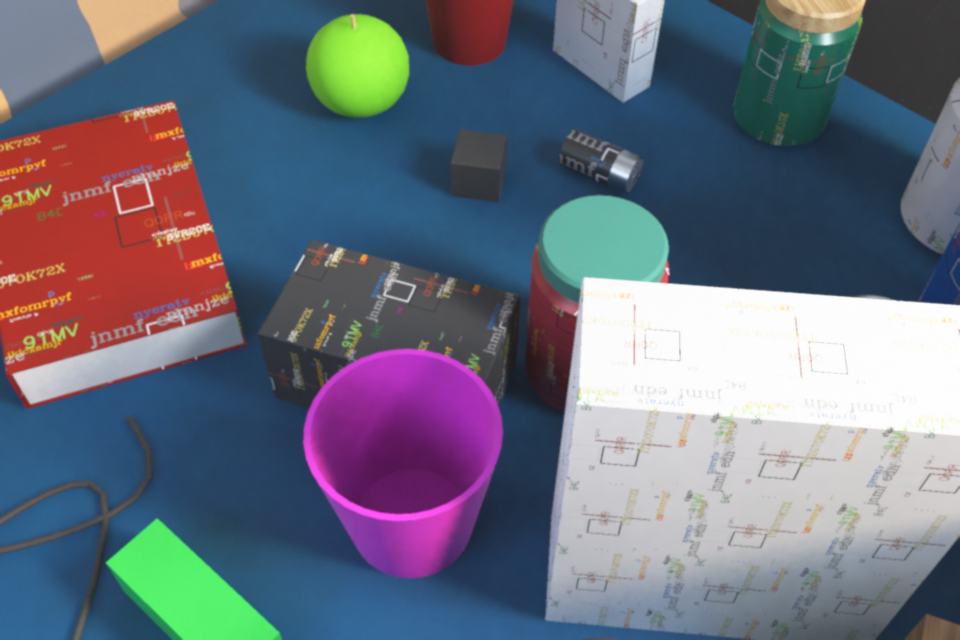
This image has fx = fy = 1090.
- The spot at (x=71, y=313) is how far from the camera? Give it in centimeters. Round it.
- I'd say 62 centimeters.
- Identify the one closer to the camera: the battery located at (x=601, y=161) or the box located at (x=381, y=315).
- I'd say the box.
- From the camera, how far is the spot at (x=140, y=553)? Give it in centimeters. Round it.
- 53 centimeters.
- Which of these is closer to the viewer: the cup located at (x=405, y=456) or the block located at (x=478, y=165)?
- The cup is in front.
